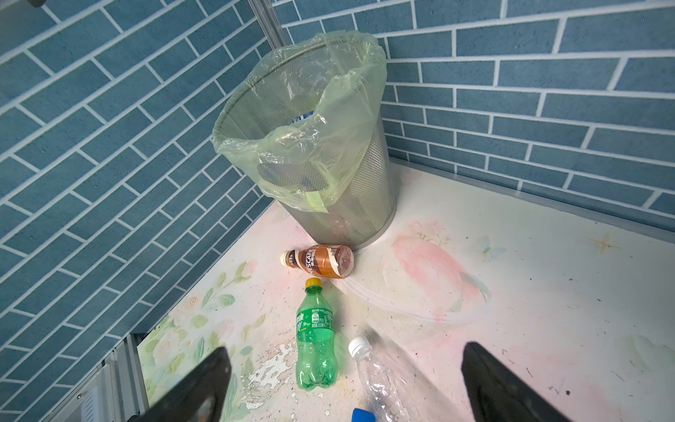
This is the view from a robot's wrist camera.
distance between the point at 147,200 and the point at 226,111 (millimetres)	304
foreground pick, the point at 147,200 vs the point at 553,236	point at 553,236
point-to-point distance the point at 423,357–the point at 97,397 (millimetres)	703
measured depth of the point at 210,326 (millimetres)	523
measured depth of the point at 226,111 (millimetres)	403
